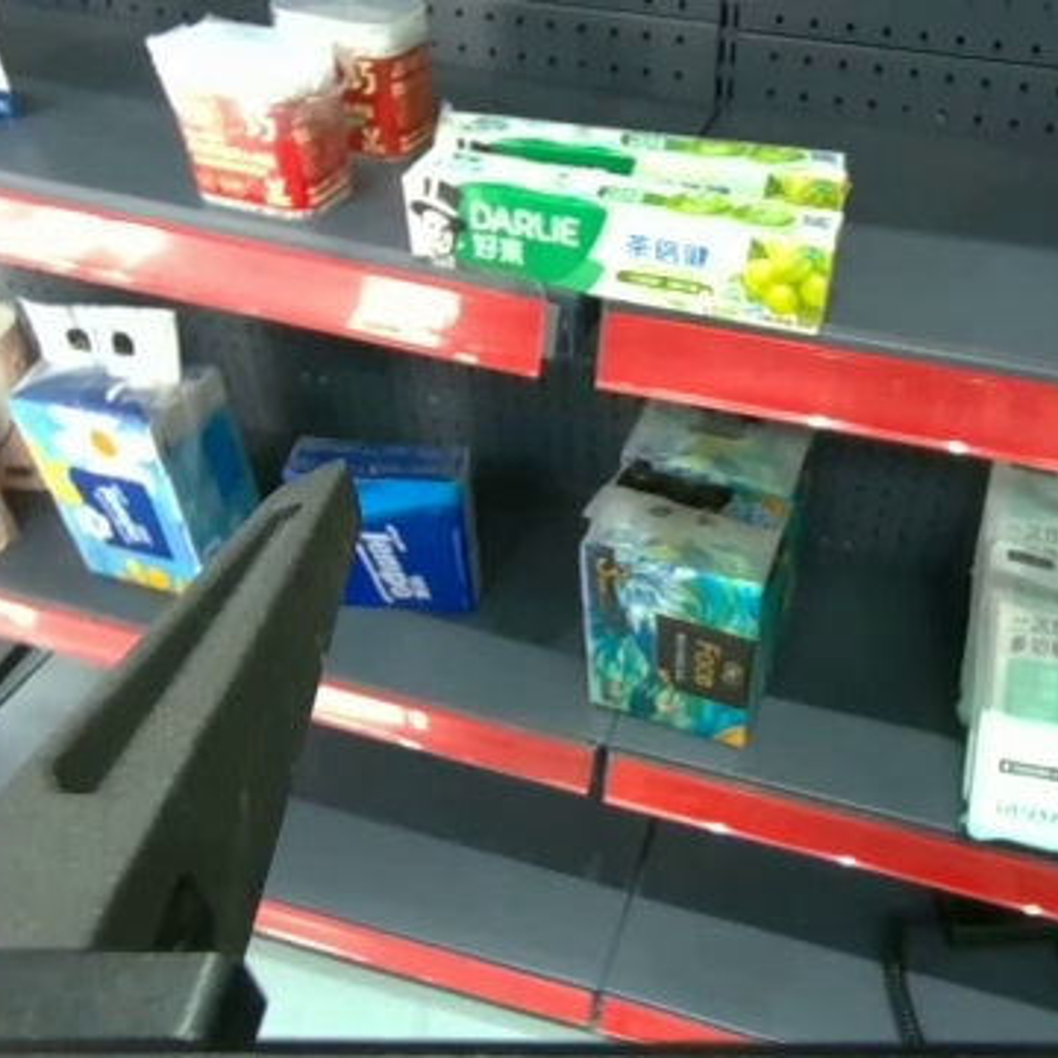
Width of the green toothpaste box at x=639, y=239 please. Use mm. Format: JSON
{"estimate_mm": 59}
I want to know how far the teal box at x=133, y=442 is from the green toothpaste box at x=639, y=239. Use mm. Format: JSON
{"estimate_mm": 495}
Guess the length of the green toothpaste box at x=639, y=239. Use mm. Format: JSON
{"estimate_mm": 219}
